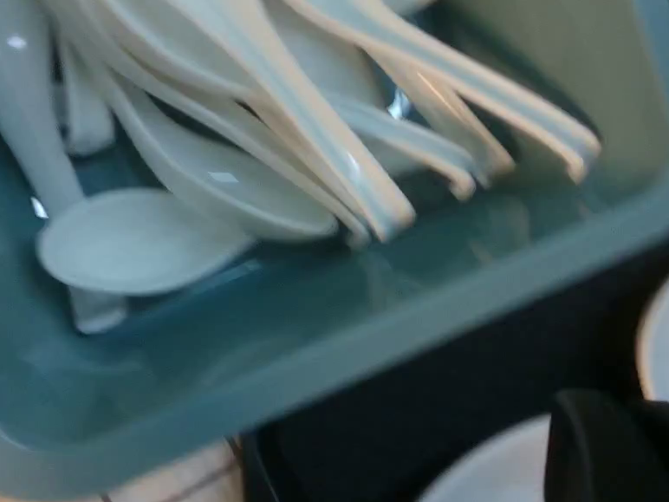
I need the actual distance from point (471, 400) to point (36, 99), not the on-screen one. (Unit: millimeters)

about 188 millimeters

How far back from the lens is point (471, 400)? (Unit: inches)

about 11.8 inches

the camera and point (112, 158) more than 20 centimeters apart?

yes

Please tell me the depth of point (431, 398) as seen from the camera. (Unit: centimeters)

about 29.7 centimeters

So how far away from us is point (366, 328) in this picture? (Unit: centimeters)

about 20.5 centimeters

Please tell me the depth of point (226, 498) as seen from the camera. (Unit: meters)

about 0.280 meters

